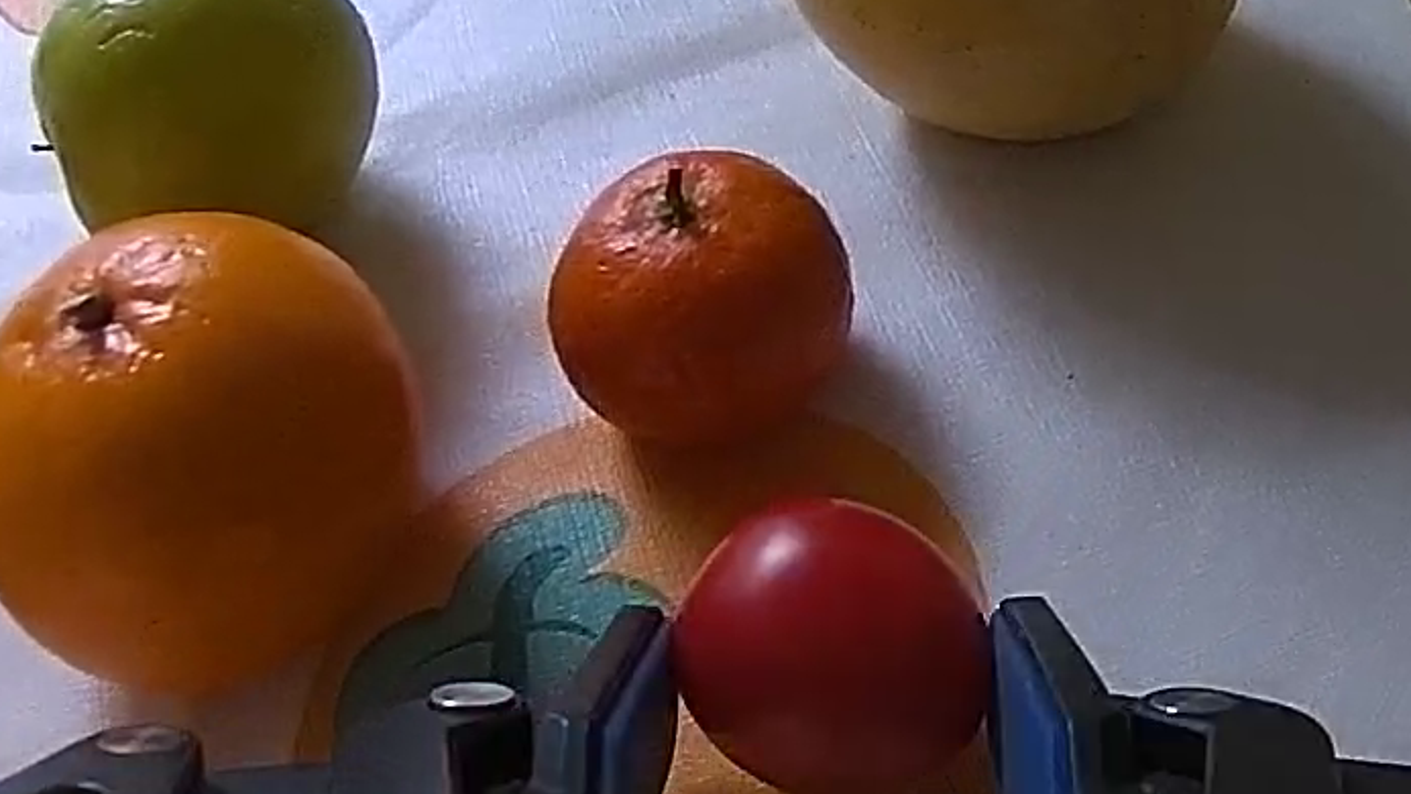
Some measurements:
Question: If you cropped rows off the top of the photo one at a time, which of the tangerine at (188, 426) or the small red tomato at (833, 654) would disappear first?
(1) the tangerine
(2) the small red tomato
Answer: (1)

Question: Working leftmost-first in the camera view, which should be grasped before the other, the tangerine at (188, 426) or the small red tomato at (833, 654)?
(1) the tangerine
(2) the small red tomato
Answer: (1)

Question: Suppose the camera were aimed squarely at the tangerine at (188, 426). Which way, right or left, should it pan to center the small red tomato at (833, 654)?
(1) right
(2) left
Answer: (1)

Question: Which word should go in the gap of 'in real life, the small red tomato at (833, 654) is ___ than the tangerine at (188, 426)', bigger or smaller?
(1) smaller
(2) bigger
Answer: (1)

